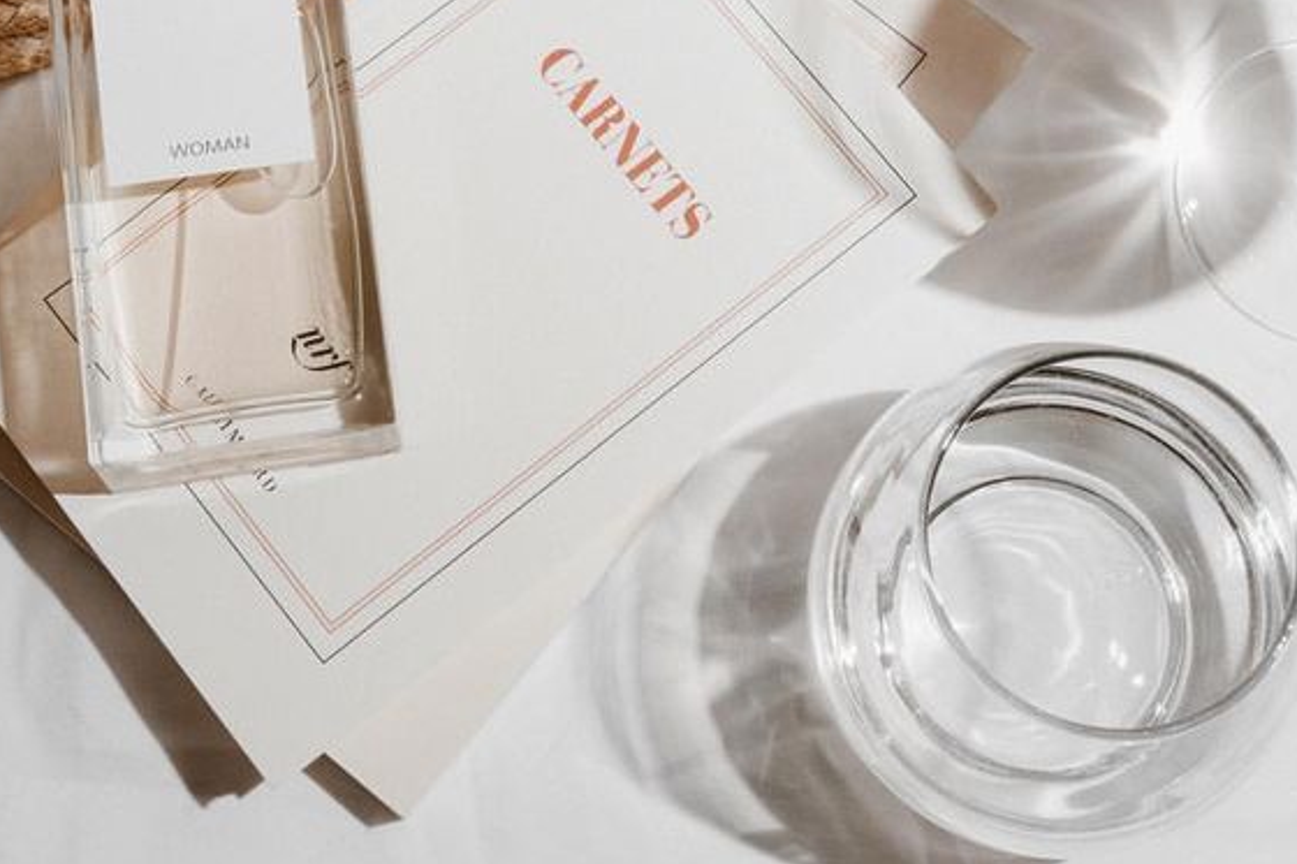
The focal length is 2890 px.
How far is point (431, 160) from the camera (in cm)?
58.0
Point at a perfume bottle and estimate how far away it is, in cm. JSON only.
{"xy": [211, 130], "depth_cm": 54.5}
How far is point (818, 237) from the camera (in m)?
0.580
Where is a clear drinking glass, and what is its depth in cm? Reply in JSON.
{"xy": [1059, 598], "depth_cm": 58.2}
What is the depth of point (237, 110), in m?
0.545
